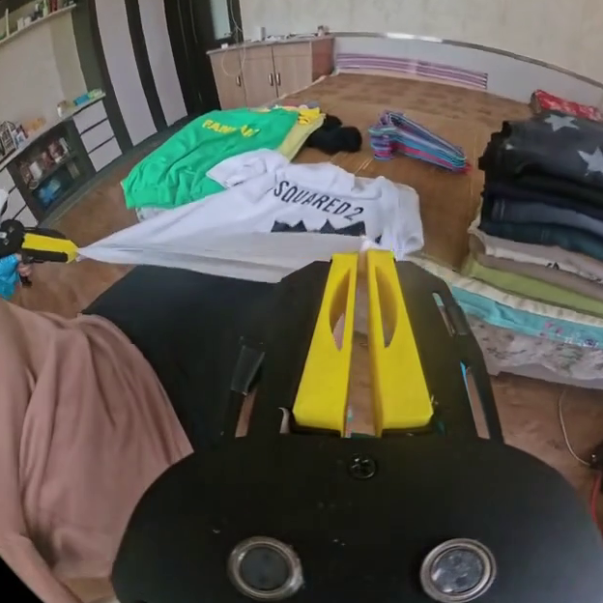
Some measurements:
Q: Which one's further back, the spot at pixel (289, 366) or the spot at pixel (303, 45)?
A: The spot at pixel (303, 45).
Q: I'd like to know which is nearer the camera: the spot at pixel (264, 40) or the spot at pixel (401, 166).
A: The spot at pixel (401, 166).
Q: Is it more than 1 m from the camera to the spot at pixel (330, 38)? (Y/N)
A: Y.
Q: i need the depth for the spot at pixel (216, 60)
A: 2.19 m.
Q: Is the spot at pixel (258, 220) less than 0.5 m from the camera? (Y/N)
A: N.
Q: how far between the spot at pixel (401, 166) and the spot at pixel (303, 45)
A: 2.00 m.
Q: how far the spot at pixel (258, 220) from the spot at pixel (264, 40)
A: 2.95 m.
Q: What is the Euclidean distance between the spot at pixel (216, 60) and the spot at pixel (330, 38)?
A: 1.30 m.
